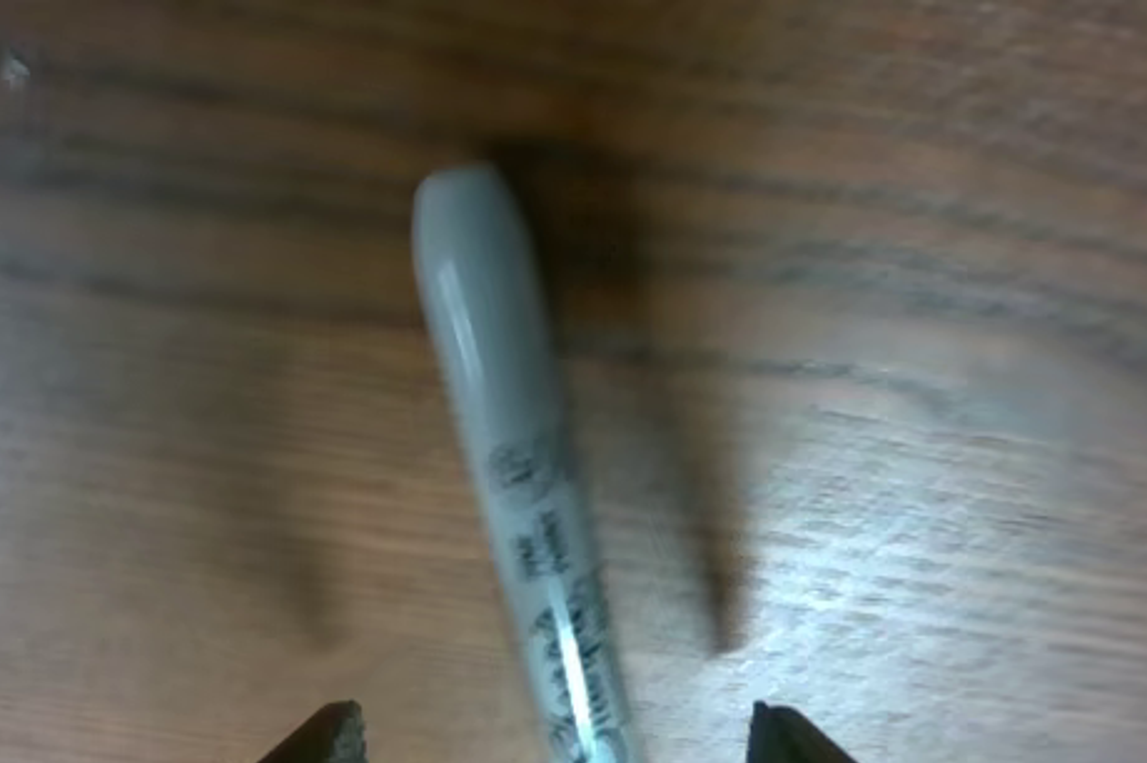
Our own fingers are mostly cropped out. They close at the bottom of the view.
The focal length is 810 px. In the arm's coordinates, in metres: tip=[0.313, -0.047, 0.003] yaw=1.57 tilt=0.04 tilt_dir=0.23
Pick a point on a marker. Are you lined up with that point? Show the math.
Marker: pixel (532, 549)
Where the gripper would land: (559, 723)
Offset right in the picture ~ -0.003 m
Offset up in the picture ~ 0.026 m
Picture right, in the arm's axes = (cos(yaw), sin(yaw)) = (cos(1.57), sin(1.57)) = (0.001, 1.000)
Picture up, in the arm's axes = (-sin(yaw), cos(yaw)) = (-1.000, 0.001)
Move = offset right * picture right + offset up * picture up = -0.003 * (0.001, 1.000) + 0.026 * (-1.000, 0.001) = (-0.026, -0.003) m
New position = tip + move = (0.313, -0.047) + (-0.026, -0.003) = (0.287, -0.050) m
Length of the move = sqrt((-0.026)**2 + (-0.003)**2) = 0.026 m
Lined up (within 0.02 m)? 0.026 >= 0.02, so no
